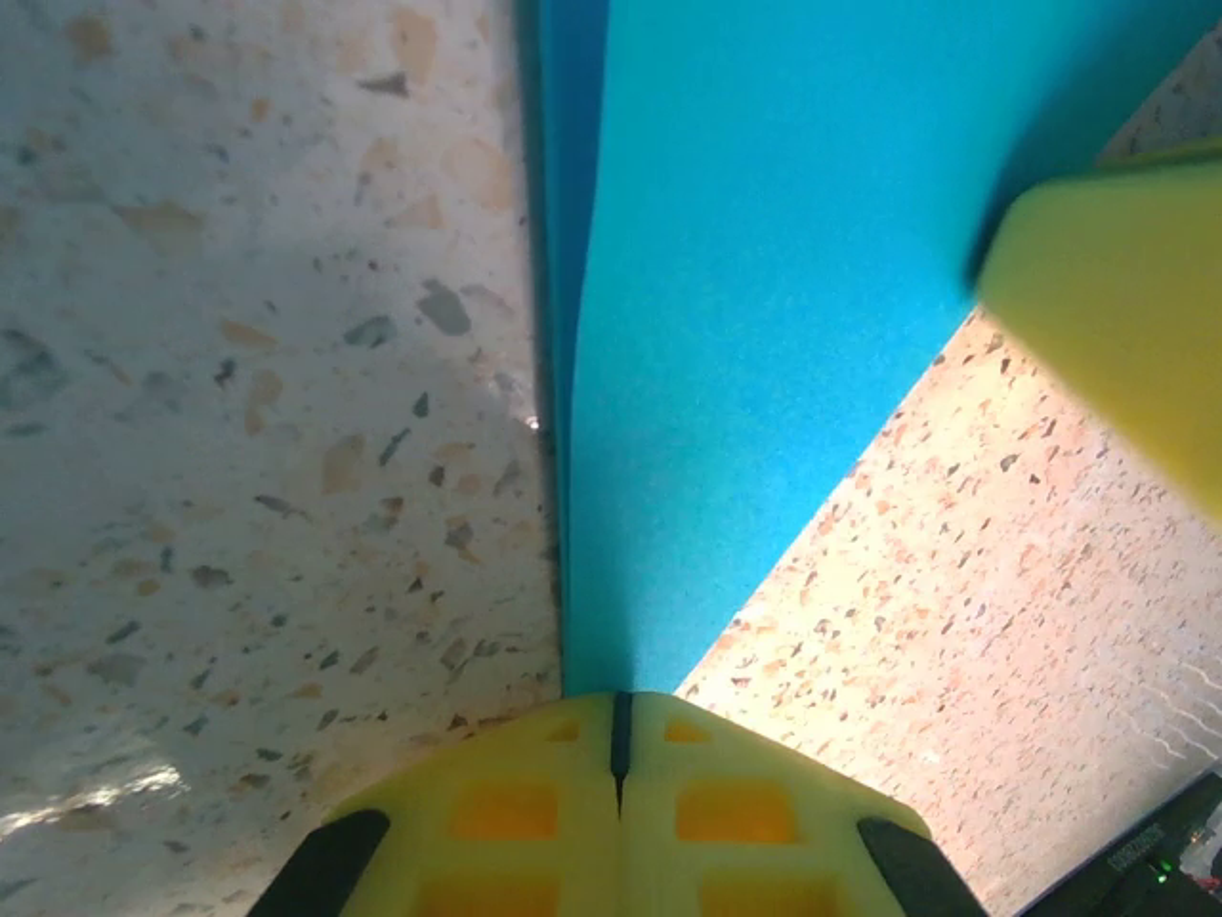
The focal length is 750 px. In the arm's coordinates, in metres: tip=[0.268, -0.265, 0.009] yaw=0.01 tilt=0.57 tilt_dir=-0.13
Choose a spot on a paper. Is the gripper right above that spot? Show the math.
Paper: pixel (764, 325)
Going straight down, the gripper lands at: (612, 719)
Error right in the image ≈ 0.018 m
Error up in the image ≈ 0.050 m
Image right, in the arm's axes = (cos(yaw), sin(yaw)) = (cos(0.01), sin(0.01)) = (1.000, 0.010)
Image up, in the arm's axes = (-sin(yaw), cos(yaw)) = (-0.010, 1.000)
Move = error right × image right + error up × image up = 0.018 × (1.000, 0.010) + 0.050 × (-0.010, 1.000) = (0.017, 0.050) m
New position = tip + move = (0.268, -0.265) + (0.017, 0.050) = (0.285, -0.215) m
Distance to move = √(0.017² + 0.050²) = 0.053 m
Lined up (within 0.02 m)? 0.053 ≥ 0.02, so no
